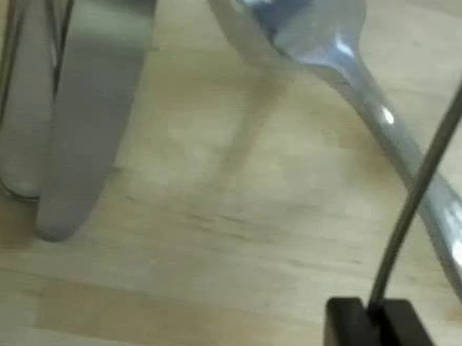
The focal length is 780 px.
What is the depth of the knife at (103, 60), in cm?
20.9
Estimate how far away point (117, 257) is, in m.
0.260
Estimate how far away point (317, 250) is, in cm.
26.5
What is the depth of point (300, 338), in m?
0.288
